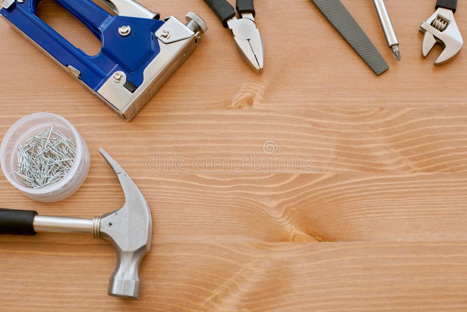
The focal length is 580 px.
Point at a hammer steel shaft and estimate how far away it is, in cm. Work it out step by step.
Pixel: (66, 225)
Edges: (32, 223), (99, 226)
Apparent size = √((99 - 32)² + (226 - 223)²) = 67 px
True size ≈ 5.3 cm
Distance = focal length × true size / apparent size = 580 × 5.3 / 67 = 45.9 cm
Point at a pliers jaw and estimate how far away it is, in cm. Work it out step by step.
Pixel: (248, 41)
Edges: (240, 15), (261, 72)
Apparent size = √((261 - 240)² + (72 - 15)²) = 61 px
True size ≈ 5.3 cm
Distance = focal length × true size / apparent size = 580 × 5.3 / 61 = 50.4 cm
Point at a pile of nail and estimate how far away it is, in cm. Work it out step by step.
Pixel: (45, 158)
Edges: (23, 180), (68, 137)
Apparent size = √((68 - 23)² + (180 - 137)²) = 62 px
True size ≈ 5.2 cm
Distance = focal length × true size / apparent size = 580 × 5.2 / 62 = 48.6 cm
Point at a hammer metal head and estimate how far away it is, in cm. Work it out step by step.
Pixel: (127, 235)
Edges: (114, 160), (128, 297)
Apparent size = √((128 - 114)² + (297 - 160)²) = 138 px
True size ≈ 10.9 cm
Distance = focal length × true size / apparent size = 580 × 10.9 / 138 = 45.8 cm
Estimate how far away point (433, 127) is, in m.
0.501
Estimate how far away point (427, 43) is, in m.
0.511
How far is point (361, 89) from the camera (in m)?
0.507
